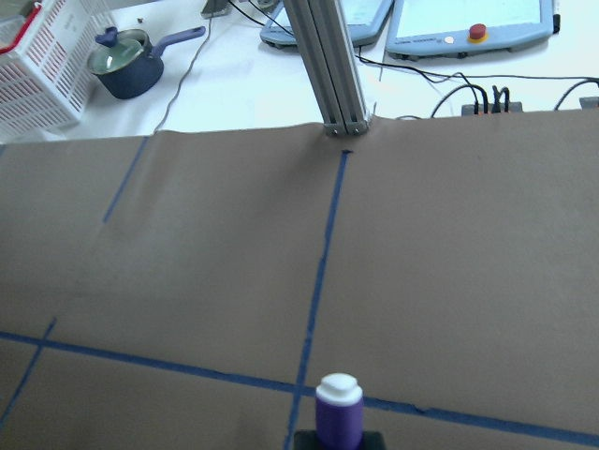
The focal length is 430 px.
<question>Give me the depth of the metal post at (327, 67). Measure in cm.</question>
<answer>56.2</answer>
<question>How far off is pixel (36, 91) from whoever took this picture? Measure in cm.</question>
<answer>101.3</answer>
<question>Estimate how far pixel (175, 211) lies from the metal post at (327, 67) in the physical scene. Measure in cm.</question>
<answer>32.4</answer>
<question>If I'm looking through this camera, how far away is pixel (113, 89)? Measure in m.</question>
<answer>1.090</answer>
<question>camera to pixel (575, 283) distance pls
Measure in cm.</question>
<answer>44.9</answer>
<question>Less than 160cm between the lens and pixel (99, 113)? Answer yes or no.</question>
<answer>Yes</answer>
